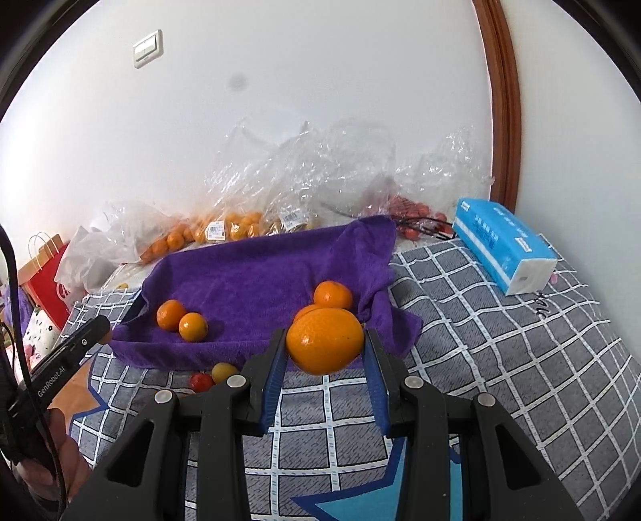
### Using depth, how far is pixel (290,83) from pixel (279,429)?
It's about 0.55 metres.

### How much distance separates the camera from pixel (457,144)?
Approximately 0.37 metres.

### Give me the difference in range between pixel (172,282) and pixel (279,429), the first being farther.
It's 0.18 metres farther away.

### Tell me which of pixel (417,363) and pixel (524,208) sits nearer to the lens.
Pixel (417,363) sits closer.

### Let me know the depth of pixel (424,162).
I'd say 0.43 metres.

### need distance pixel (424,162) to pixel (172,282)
approx 0.52 metres

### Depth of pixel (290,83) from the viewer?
Its depth is about 0.38 metres.

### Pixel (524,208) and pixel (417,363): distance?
Approximately 0.50 metres.

